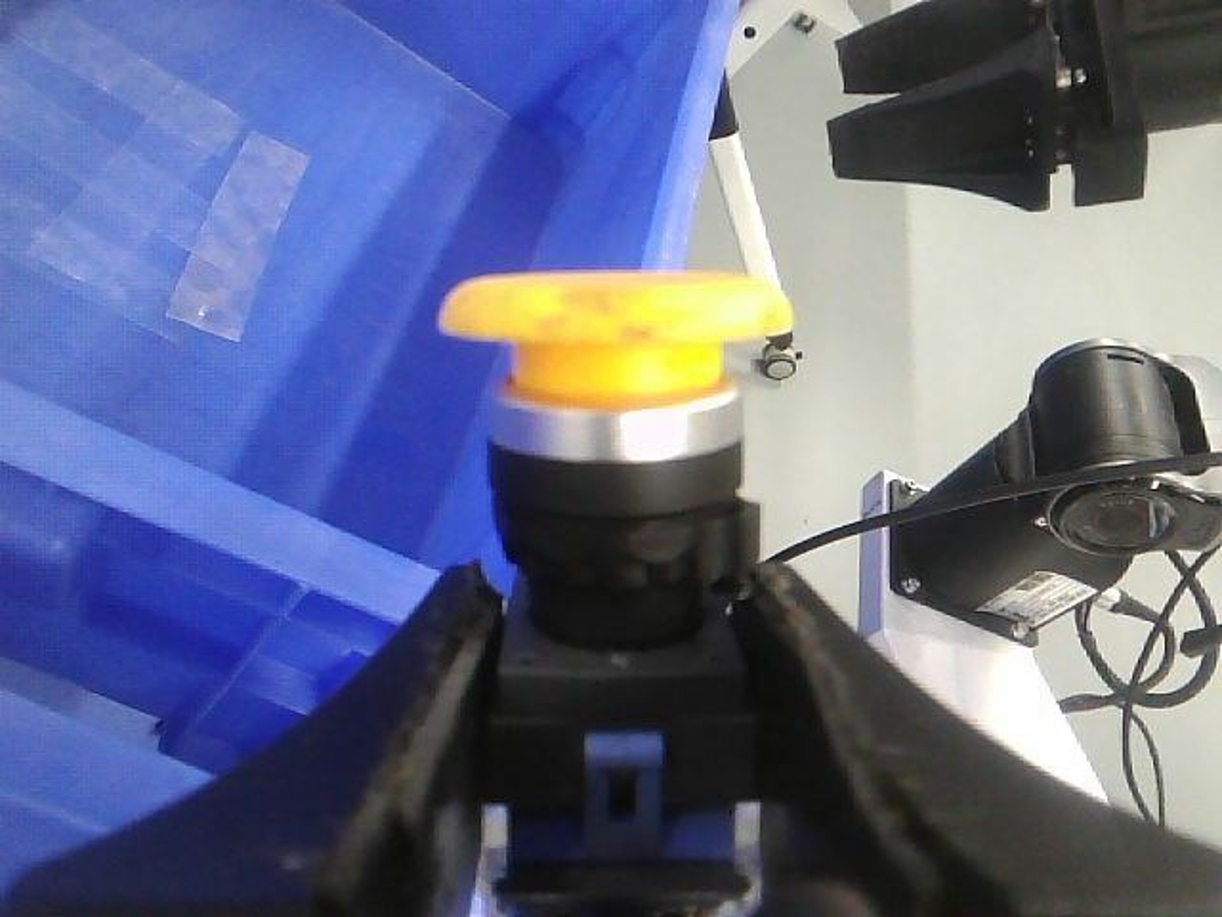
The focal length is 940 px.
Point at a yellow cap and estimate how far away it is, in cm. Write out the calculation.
Position in the image: (608, 339)
Edges: (615, 272), (615, 405)
Apparent span = 405 - 272 = 133 px
Actual span ≈ 1.4 cm
Distance from the camera = focal length * actual span / apparent span = 940 * 1.4 / 133 = 9.9 cm
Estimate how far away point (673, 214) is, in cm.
33.3
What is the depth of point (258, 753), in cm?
7.4
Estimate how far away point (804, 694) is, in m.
0.088
